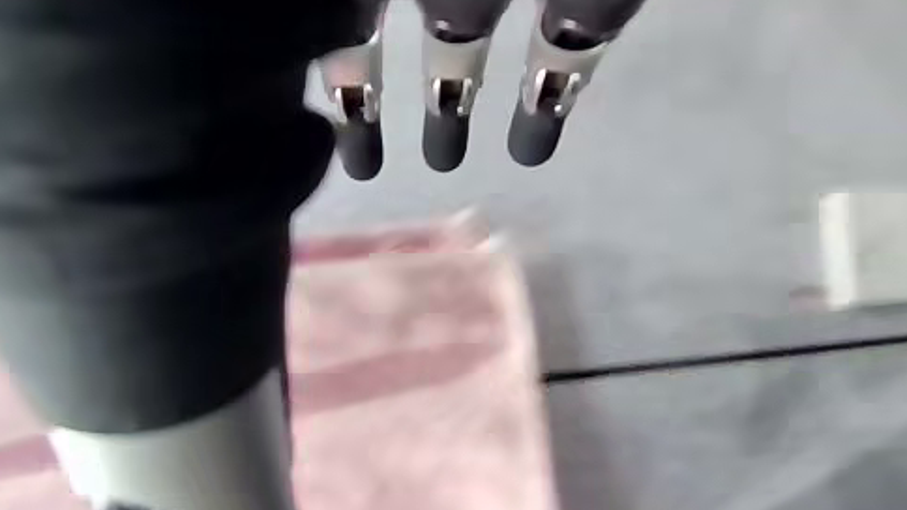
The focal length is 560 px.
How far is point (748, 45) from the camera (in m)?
0.444
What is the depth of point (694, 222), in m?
0.425
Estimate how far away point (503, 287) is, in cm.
34.8
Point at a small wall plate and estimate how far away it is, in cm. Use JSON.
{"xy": [881, 248], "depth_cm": 45.4}
